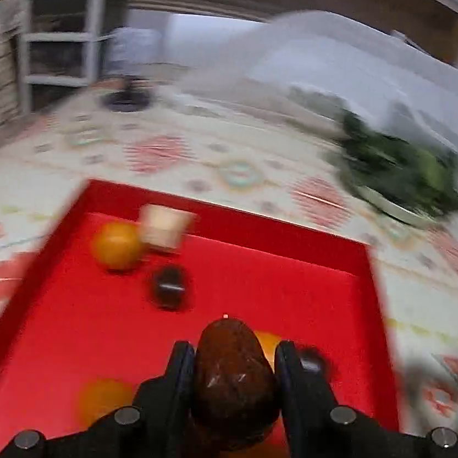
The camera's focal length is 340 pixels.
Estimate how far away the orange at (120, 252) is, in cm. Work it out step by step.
Actual size ≈ 3.5 cm
Edges: (107, 222), (128, 271)
Apparent size = √((128 - 107)² + (271 - 222)²) = 53 px
Depth = focal length · actual size / apparent size = 340 · 3.5 / 53 = 22.5 cm
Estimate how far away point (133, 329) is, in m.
0.200
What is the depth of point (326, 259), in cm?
27.1
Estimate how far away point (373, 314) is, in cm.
22.5
